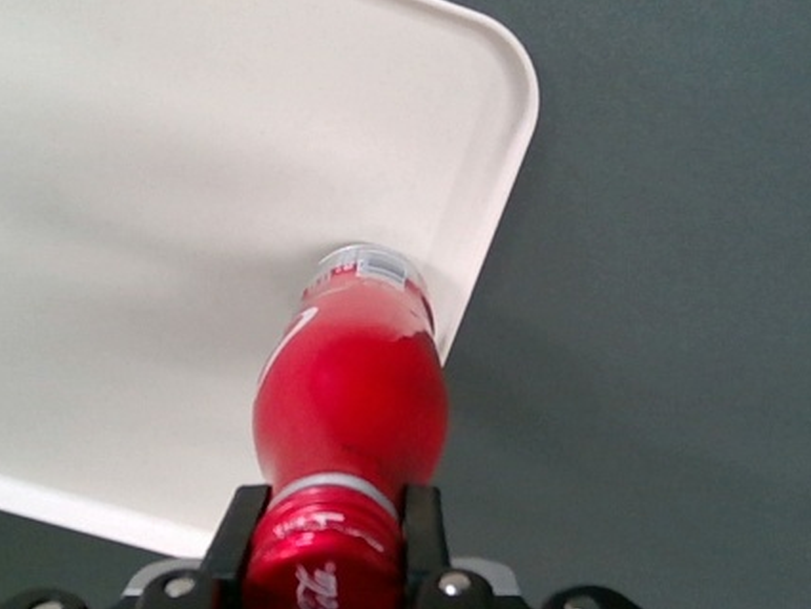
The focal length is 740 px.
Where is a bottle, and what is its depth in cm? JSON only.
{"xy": [350, 405], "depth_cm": 16.2}
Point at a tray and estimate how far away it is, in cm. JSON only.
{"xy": [73, 121], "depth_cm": 29.0}
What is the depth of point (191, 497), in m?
0.341
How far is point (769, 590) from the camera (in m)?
0.362
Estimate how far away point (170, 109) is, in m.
0.289
